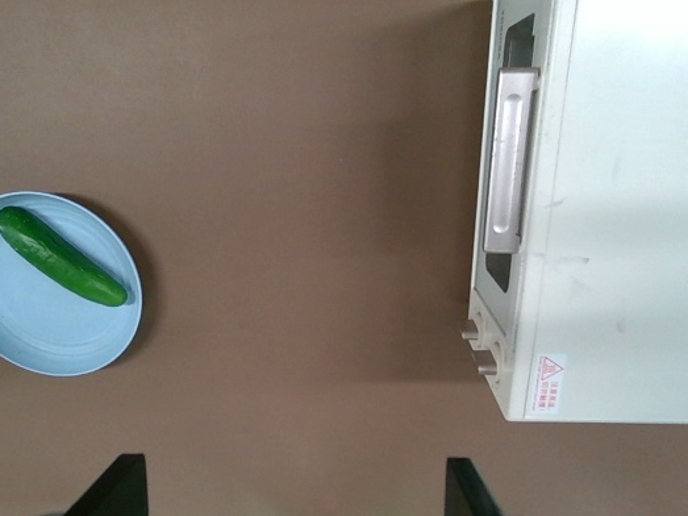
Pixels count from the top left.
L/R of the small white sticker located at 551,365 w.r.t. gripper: Right.
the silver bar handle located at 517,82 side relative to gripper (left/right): Right.
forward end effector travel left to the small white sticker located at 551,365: 9.6 inches.
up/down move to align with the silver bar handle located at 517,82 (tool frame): Up: 6.6 inches.
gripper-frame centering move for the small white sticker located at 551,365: Right: 7.1 inches, down: 1.7 inches.
